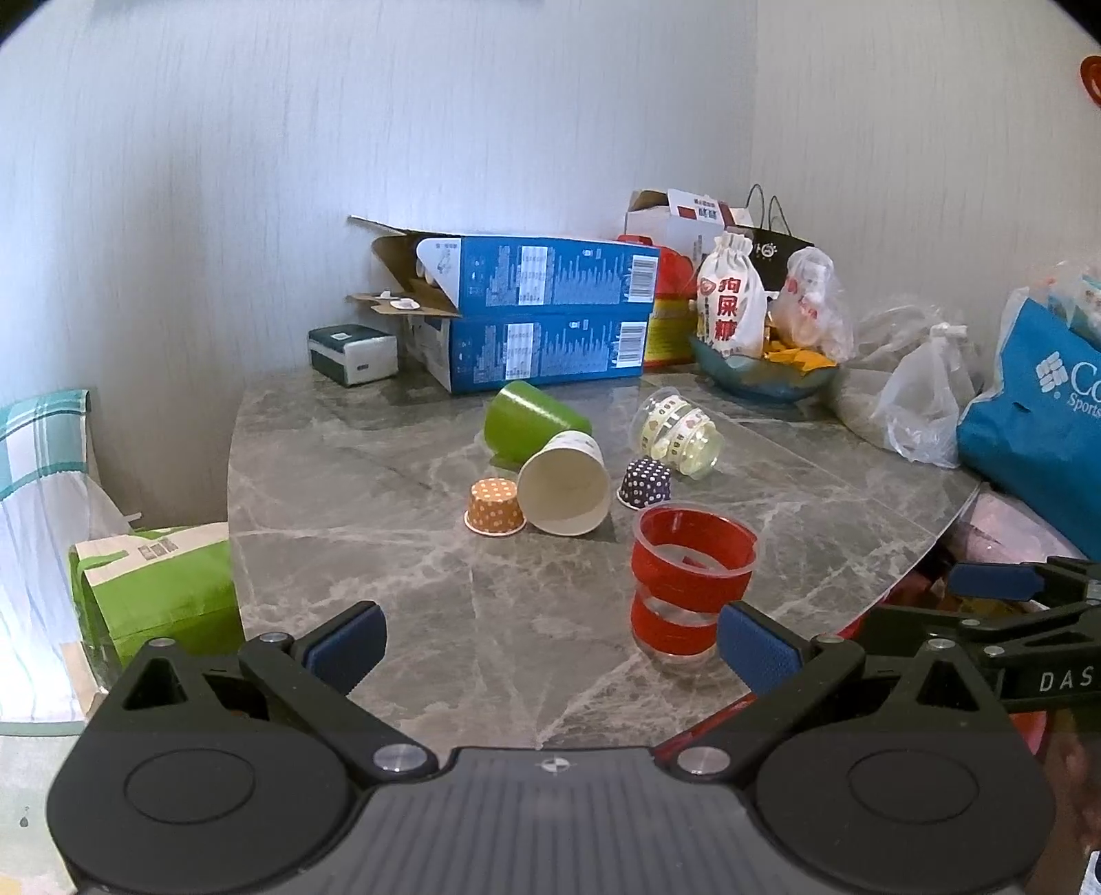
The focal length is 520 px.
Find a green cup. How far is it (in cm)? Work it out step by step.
Pixel: (525, 418)
Endpoints: (515, 463), (552, 398)
Size in the image = sqrt((552 - 515)^2 + (463 - 398)^2) = 75 px
Physical size ≈ 6.9 cm
Depth = focal length * physical size / size in the image = 520 * 6.9 / 75 = 47.8 cm
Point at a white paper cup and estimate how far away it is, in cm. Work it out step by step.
Pixel: (563, 489)
Endpoints: (548, 442), (578, 535)
Size in the image = sqrt((578 - 548)^2 + (535 - 442)^2) = 98 px
Physical size ≈ 7.4 cm
Depth = focal length * physical size / size in the image = 520 * 7.4 / 98 = 39.3 cm
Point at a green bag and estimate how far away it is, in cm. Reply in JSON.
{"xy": [158, 582], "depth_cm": 38.3}
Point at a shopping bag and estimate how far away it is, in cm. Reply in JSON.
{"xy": [774, 246], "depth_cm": 95.2}
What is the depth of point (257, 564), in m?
0.331
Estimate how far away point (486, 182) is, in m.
0.761
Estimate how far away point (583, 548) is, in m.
0.381
